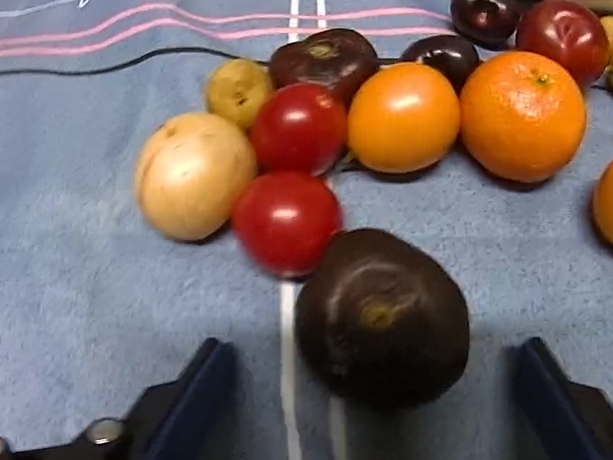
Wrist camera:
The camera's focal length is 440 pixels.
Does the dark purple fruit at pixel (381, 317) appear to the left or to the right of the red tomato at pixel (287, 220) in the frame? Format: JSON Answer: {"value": "right"}
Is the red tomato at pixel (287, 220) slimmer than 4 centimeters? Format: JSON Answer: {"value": true}
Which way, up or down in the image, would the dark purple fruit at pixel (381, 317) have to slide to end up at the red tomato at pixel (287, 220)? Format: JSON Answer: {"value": "up"}
